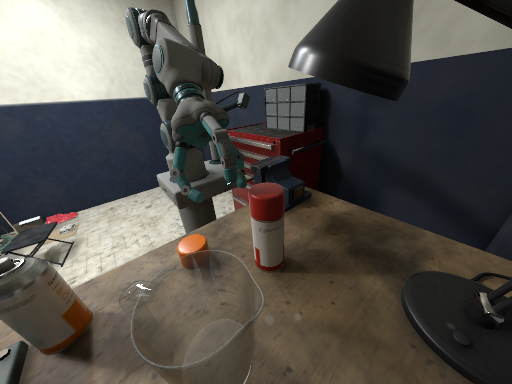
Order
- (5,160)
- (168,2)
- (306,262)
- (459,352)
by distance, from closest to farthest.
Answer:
(459,352), (306,262), (5,160), (168,2)

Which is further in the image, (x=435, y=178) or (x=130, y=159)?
(x=130, y=159)

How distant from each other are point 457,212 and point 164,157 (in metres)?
3.257

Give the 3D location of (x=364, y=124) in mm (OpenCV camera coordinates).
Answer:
(684, -426, 1144)

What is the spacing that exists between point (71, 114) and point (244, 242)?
2.893 meters

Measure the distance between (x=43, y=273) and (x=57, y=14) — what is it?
3.031 m

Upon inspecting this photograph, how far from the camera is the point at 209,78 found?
42.5 centimetres

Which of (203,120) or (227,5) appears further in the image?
(227,5)

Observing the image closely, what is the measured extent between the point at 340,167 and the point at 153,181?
275.9 cm

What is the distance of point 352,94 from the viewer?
1139 mm

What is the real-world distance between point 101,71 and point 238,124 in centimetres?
174.9

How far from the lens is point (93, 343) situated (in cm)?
28.1

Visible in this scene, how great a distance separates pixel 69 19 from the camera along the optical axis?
189.9 cm

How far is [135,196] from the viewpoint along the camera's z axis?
2.737 metres

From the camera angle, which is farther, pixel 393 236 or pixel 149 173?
pixel 149 173

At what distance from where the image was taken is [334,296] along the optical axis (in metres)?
0.321

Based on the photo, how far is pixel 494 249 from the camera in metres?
0.796

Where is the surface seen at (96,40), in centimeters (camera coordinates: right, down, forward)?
(-181.2, -172.1, 206.2)

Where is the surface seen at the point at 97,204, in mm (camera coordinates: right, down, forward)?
(-2226, 176, 2549)

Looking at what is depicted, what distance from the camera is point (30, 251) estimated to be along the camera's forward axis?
5.901 ft

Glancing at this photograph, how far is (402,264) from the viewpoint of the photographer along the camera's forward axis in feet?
1.210

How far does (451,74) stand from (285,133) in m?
0.823

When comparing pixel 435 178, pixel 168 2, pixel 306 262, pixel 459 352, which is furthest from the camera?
pixel 168 2
